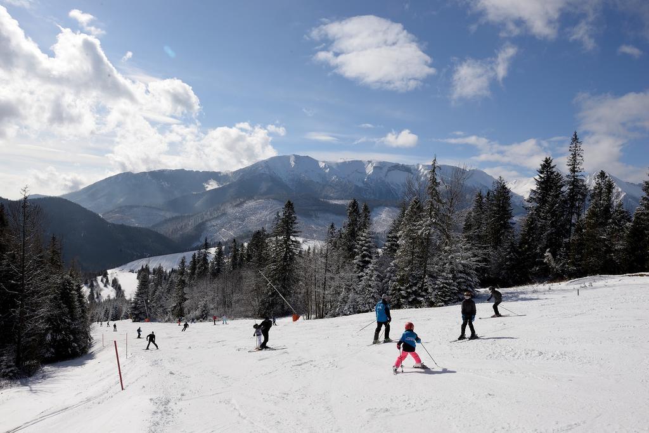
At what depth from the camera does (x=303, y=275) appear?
45688mm

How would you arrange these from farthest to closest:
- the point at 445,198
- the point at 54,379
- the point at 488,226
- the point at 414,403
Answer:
the point at 488,226
the point at 445,198
the point at 54,379
the point at 414,403

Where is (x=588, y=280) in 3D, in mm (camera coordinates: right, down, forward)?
(21743, 5299, 29125)

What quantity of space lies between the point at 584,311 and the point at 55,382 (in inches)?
1150

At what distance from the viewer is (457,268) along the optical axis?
2766 cm

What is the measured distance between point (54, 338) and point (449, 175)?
128ft

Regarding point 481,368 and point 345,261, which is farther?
point 345,261

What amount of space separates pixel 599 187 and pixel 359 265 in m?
35.2

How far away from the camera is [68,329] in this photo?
3325 centimetres

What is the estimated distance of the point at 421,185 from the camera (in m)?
34.0

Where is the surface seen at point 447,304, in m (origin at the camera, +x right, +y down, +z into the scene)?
(9.37, 6.72, 26.88)

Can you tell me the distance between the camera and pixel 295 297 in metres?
48.9

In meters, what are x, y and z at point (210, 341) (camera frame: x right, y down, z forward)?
(-7.94, 8.73, 24.67)

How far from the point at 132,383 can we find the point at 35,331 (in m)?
20.4

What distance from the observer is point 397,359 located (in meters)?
10.2

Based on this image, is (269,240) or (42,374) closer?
(42,374)

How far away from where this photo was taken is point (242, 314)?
205ft

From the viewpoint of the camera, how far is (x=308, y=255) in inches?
1882

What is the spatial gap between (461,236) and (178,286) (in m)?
61.9

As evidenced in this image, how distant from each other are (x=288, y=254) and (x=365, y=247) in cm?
1234

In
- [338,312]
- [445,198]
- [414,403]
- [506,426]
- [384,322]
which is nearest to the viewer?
[506,426]

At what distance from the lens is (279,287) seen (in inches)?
1816

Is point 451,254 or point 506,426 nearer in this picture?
point 506,426
